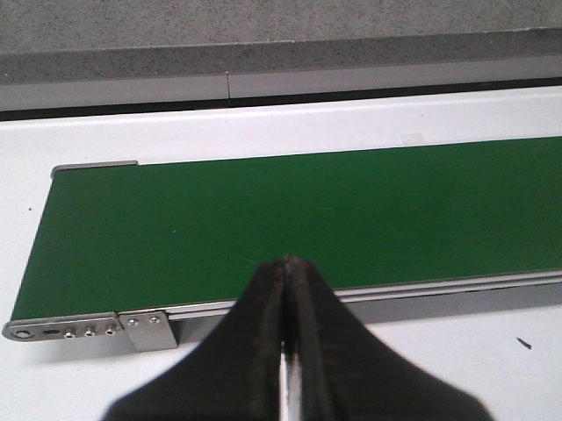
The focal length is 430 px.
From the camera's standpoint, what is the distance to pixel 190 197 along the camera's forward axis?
0.385m

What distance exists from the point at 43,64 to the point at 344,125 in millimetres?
358

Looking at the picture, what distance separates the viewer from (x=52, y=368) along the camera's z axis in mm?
352

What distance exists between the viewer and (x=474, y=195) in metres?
0.391

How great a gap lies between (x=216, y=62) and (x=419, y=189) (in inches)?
10.95

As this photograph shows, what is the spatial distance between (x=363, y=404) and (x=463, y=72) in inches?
23.03

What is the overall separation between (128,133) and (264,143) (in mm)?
168

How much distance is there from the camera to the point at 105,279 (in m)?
0.330

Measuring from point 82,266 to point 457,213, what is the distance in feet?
1.027

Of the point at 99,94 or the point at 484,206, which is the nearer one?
the point at 484,206

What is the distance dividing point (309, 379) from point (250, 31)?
493 mm

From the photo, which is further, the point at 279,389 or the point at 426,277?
the point at 426,277

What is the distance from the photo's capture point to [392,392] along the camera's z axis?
6.3cm

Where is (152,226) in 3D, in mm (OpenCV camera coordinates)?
(-109, 30, 364)

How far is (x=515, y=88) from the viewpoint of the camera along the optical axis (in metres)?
0.609

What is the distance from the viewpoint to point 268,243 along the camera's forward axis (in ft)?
1.164

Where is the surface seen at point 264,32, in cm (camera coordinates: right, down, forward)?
(-2.0, -18.9, 51.2)

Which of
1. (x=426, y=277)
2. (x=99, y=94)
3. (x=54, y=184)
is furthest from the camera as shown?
(x=99, y=94)

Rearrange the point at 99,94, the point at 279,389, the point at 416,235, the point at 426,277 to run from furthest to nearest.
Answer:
the point at 99,94 → the point at 416,235 → the point at 426,277 → the point at 279,389

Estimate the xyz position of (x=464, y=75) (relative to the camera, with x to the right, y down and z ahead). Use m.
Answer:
(0.242, -0.153, 0.574)

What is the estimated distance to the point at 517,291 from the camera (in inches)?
16.02

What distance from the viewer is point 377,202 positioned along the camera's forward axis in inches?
15.12

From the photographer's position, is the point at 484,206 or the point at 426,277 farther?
the point at 484,206
